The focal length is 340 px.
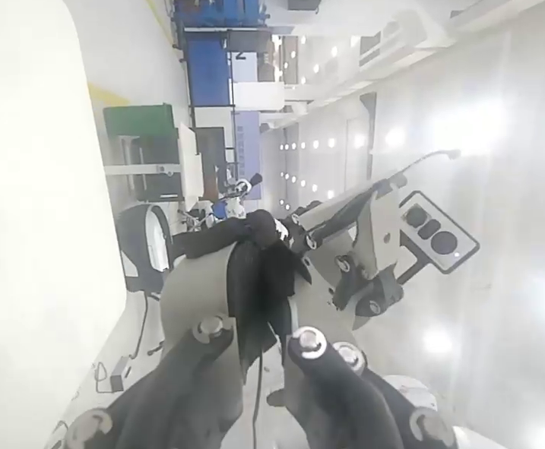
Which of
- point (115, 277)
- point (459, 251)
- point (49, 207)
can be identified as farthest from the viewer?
point (115, 277)

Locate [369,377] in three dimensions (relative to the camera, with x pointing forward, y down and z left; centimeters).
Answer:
(8.2, 3.9, -2.5)

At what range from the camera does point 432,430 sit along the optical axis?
2.70 inches

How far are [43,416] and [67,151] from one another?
1.330ft

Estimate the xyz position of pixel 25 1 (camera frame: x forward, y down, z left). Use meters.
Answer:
(0.495, -0.302, 0.340)

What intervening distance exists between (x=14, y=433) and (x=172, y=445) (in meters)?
0.45

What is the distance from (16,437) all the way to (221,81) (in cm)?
609.6

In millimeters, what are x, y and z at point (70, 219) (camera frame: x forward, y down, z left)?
(560, -5, 334)

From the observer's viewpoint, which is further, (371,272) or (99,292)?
(99,292)

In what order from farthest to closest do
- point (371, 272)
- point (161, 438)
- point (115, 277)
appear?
point (115, 277) → point (371, 272) → point (161, 438)

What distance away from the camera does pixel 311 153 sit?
260.69 inches

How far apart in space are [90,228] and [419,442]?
0.68 meters

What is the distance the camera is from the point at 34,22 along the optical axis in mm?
512

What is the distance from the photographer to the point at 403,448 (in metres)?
0.07

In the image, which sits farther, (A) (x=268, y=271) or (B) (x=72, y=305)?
(B) (x=72, y=305)

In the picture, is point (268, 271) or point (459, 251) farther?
point (459, 251)

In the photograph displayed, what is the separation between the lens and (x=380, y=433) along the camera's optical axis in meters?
0.06

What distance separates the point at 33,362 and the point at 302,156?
6448mm

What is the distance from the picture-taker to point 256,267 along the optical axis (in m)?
0.12

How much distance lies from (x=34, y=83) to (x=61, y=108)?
0.08 m

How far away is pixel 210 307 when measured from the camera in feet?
0.34

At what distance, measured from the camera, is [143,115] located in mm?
2772

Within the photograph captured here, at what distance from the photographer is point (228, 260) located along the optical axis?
11.0cm
